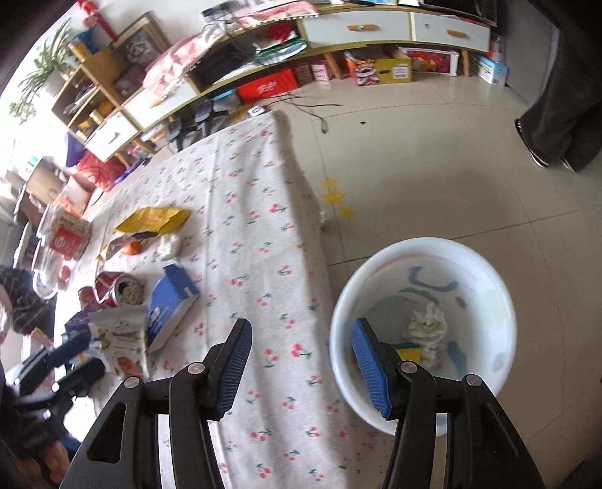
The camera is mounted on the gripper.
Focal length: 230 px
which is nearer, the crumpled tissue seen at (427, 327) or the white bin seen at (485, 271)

the white bin

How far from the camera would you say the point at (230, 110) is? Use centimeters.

around 91.8 centimeters

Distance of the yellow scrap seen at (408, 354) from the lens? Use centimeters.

around 26.6 centimeters

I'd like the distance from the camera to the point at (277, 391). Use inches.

around 7.0 inches

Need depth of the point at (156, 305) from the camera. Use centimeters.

around 21.8 centimeters

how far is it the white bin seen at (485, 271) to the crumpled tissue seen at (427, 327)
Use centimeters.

around 13.5 centimeters

